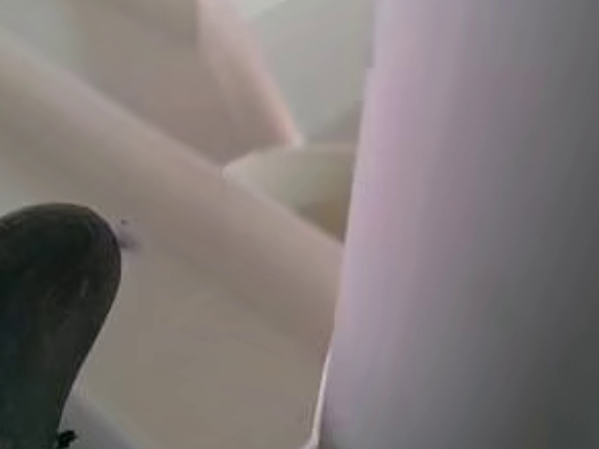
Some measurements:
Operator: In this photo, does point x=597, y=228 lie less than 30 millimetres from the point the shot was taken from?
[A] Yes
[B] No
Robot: B
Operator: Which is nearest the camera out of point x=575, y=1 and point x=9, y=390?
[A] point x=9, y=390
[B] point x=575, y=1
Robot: B
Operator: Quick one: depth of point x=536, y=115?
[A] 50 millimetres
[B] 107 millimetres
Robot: A
